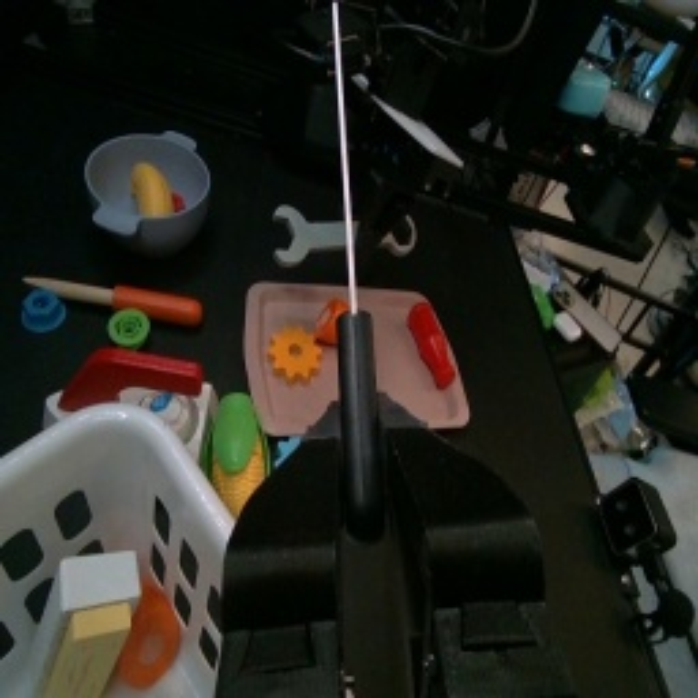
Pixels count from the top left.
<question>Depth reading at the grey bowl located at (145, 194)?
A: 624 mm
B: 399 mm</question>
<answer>B</answer>
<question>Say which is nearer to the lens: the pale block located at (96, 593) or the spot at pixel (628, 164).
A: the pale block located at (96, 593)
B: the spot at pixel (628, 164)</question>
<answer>A</answer>
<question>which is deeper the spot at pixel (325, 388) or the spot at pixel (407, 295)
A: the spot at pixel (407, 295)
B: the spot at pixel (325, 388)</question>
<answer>A</answer>
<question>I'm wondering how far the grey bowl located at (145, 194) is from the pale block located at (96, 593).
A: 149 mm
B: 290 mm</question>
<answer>B</answer>
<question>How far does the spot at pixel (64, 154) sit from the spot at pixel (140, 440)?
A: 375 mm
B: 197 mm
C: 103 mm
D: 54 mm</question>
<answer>A</answer>
